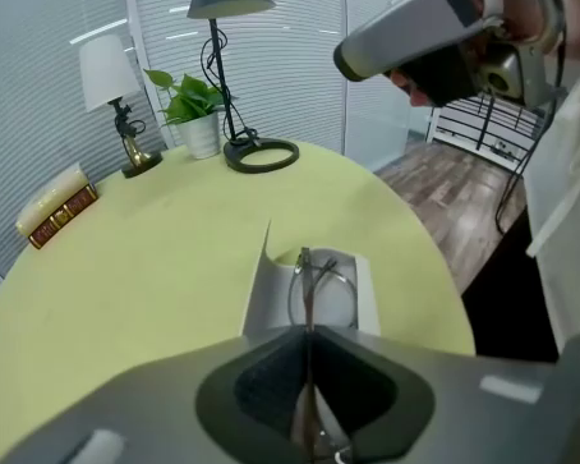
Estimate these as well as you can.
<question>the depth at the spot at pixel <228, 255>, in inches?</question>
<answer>8.3 in</answer>
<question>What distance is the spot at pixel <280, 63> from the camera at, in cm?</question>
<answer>77.2 cm</answer>
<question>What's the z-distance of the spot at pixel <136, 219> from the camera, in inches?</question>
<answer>11.5 in</answer>
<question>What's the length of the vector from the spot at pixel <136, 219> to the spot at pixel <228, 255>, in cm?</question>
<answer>22.2 cm</answer>
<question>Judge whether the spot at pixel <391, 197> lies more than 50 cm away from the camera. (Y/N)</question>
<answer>N</answer>
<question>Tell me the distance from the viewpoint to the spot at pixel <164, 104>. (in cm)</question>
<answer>60.3 cm</answer>
